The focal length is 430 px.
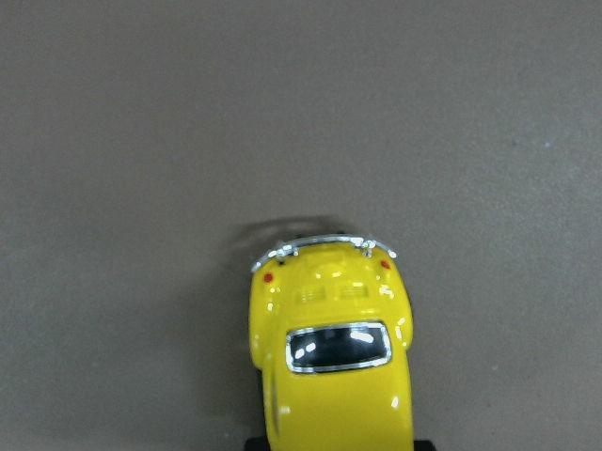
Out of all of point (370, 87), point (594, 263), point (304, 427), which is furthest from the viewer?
point (594, 263)

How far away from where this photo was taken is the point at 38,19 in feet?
0.37

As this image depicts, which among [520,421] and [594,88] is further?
[520,421]

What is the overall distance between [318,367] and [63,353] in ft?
0.28

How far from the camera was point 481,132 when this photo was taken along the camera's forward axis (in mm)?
131

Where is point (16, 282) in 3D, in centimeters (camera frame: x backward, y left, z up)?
(-13.0, 8.6, -1.8)

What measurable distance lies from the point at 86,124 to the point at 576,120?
5.68 inches

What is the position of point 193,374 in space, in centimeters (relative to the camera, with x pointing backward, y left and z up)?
(-14.4, 3.6, -5.0)

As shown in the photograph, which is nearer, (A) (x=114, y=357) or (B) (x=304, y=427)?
(B) (x=304, y=427)

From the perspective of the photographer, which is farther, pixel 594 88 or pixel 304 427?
pixel 594 88

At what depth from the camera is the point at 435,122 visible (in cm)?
12.9

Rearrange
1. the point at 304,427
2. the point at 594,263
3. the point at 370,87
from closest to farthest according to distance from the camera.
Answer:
the point at 304,427 < the point at 370,87 < the point at 594,263

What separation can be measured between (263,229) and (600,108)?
0.11m

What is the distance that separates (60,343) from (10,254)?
32 millimetres

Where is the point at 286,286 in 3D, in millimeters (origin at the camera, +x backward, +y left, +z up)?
(-116, 4, -17)

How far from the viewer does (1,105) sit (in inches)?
4.60

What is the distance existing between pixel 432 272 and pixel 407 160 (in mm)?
38

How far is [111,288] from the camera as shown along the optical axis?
134 millimetres

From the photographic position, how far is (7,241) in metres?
0.13

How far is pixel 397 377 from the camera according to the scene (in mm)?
106

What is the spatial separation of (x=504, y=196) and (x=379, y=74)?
5.6 centimetres

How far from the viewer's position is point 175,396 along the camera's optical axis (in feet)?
0.48

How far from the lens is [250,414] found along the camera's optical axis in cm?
15.0
